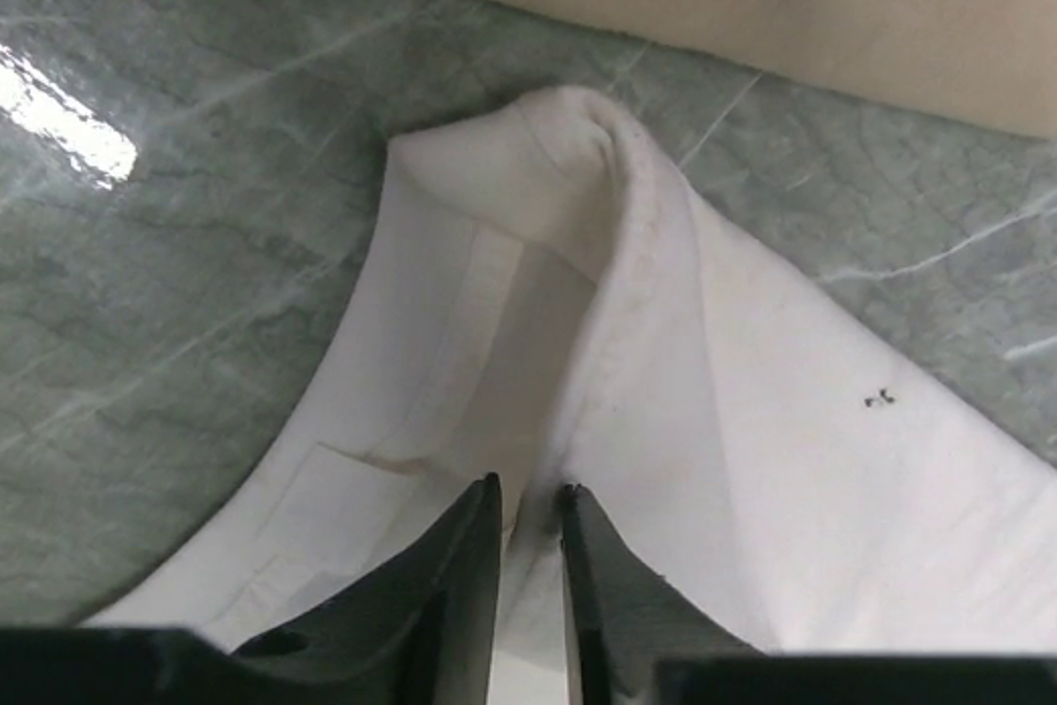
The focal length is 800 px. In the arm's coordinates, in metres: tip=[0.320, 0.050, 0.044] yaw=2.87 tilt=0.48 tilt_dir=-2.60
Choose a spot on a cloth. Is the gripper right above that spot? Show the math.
Cloth: at (561, 321)
Spot straight below the gripper: (484, 409)
Gap right in the picture ≈ 0.017 m
Gap up in the picture ≈ 0.019 m
Picture right, in the arm's axes = (cos(yaw), sin(yaw)) = (cos(2.87), sin(2.87)) = (-0.963, 0.268)
Picture up, in the arm's axes = (-sin(yaw), cos(yaw)) = (-0.268, -0.963)
Move = gap right · picture right + gap up · picture up = 0.017 · (-0.963, 0.268) + 0.019 · (-0.268, -0.963) = (-0.021, -0.014) m
Target = tip + move = (0.320, 0.050) + (-0.021, -0.014) = (0.299, 0.036) m
Distance to move = √((-0.021)² + (-0.014)²) = 0.025 m
Lined up (within 0.02 m)? 0.025 ≥ 0.02, so no
